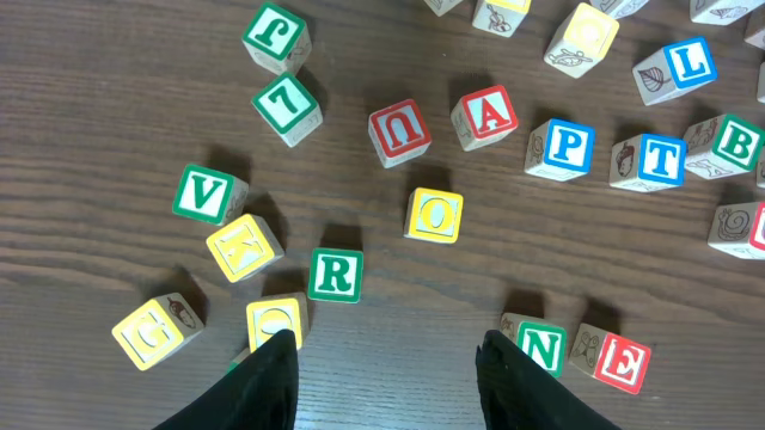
Input: To make the yellow block near (x=593, y=28)'s bounding box enclose the red-framed cube near (x=399, y=133) as well, do you extend it on the left or right side?
Output: Left.
Input: With pixel x growing to the right, is the yellow block near (x=593, y=28)'s x-coordinate smaller or larger than the gripper's in the camera image?
Output: Larger.
